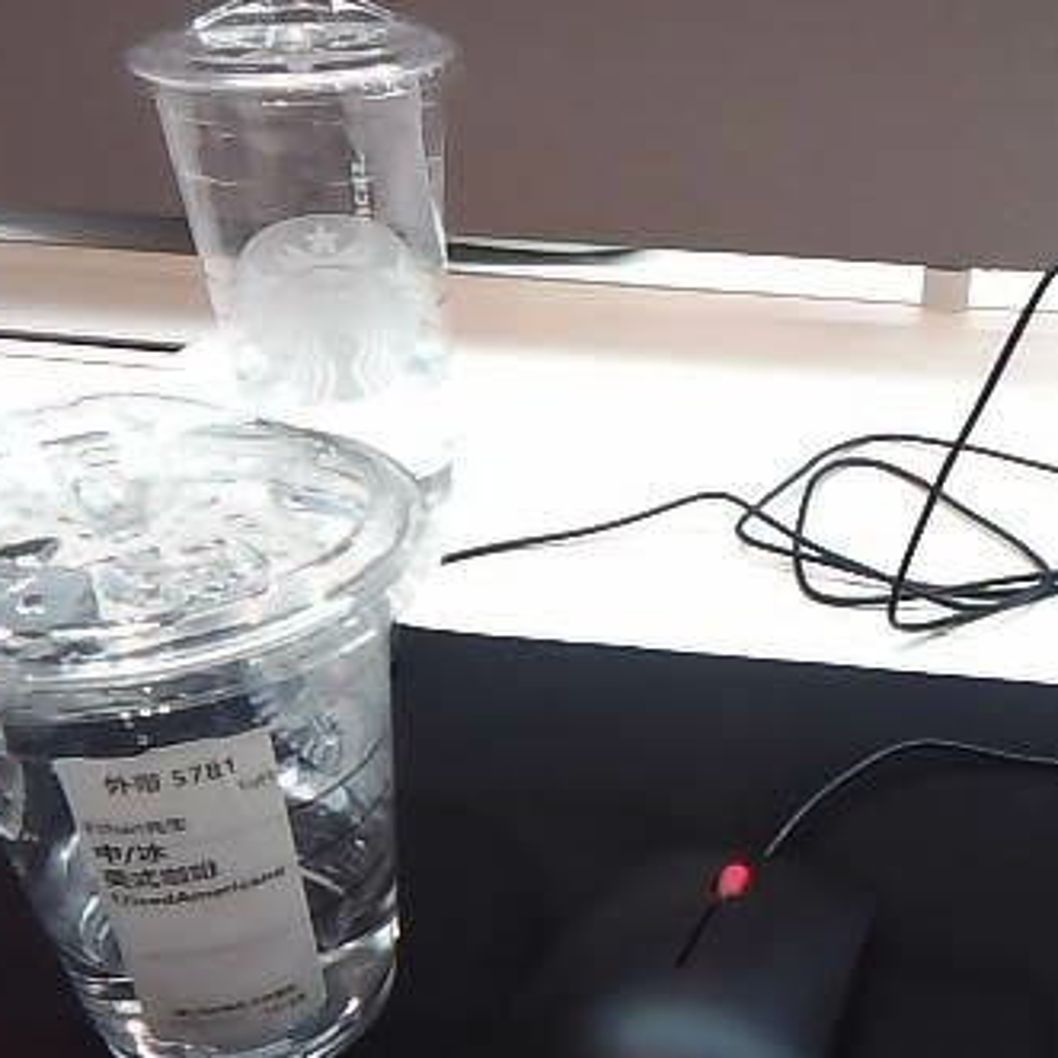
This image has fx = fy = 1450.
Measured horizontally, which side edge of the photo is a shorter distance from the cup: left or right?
Left.
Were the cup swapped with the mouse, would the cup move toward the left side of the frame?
No.
